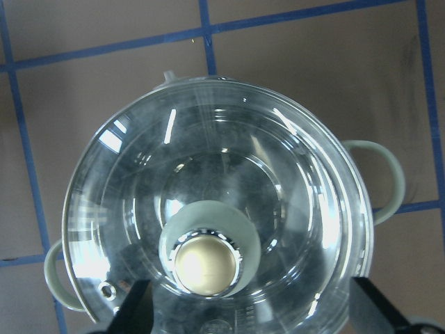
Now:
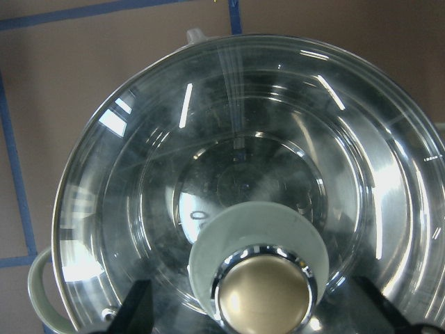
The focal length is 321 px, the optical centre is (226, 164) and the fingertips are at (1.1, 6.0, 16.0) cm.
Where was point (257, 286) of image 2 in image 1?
[202, 256]
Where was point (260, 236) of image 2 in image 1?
[208, 223]
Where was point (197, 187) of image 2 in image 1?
[179, 193]
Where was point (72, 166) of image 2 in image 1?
[77, 177]
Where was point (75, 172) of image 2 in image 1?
[79, 182]
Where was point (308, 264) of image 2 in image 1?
[239, 246]
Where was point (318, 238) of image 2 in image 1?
[252, 227]
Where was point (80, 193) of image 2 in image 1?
[82, 201]
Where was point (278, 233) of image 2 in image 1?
[221, 222]
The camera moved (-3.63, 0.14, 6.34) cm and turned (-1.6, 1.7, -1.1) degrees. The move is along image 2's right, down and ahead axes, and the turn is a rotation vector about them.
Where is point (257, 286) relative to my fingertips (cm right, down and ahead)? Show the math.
Same point in image 1: (202, 256)
Lens distortion: small
Corrected for the turn = (202, 256) rotated by (1.6, -1.7, 1.1) degrees = (191, 246)
Shift in x = 191 - 257 = -66 px
Pixels from centre = 191 - 226 = -35 px
Depth = (focal length * move right - pixels from centre * move ahead) / shift = (321 * (-3.63) - (-35) * 6.34) / (-66) = (-1165.23 - (-221.9)) / (-66) = -943.33 / (-66) = 14.3 cm
Right of the camera = (x - centre x) * depth / focal length = (257 - 226) * 14.3 / 321 = 1.4 cm
Down from the camera = (y - centre y) * depth / focal length = (286 - 164) * 14.3 / 321 = 5.4 cm
From the fingertips = (right, down, depth) - fingertips = (1.4, 5.4, 14.3) - (1.1, 6.0, 16.0) = (0.3, -0.6, -1.7) cm
If I closed now, would that point be between the fingertips? yes
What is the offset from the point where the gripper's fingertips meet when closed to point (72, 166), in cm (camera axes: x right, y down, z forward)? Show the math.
Same point in image 1: (77, 177)
Lens distortion: small
Corrected for the turn = (77, 177) rotated by (1.6, -1.7, 1.1) degrees = (65, 165)
Shift in x = 65 - 72 = -7 px, too small to triangulate
Depth ≈ 18.6 cm
Right of the camera = (x - centre x) * depth / focal length = (72 - 226) * 18.6 / 321 = -8.9 cm
Down from the camera = (y - centre y) * depth / focal length = (166 - 164) * 18.6 / 321 = 0.1 cm
From the fingertips = (right, down, depth) - fingertips = (-8.9, 0.1, 18.6) - (1.1, 6.0, 16.0) = (-10.0, -5.9, 2.6) cm
If I closed now, would that point be between the fingertips? no
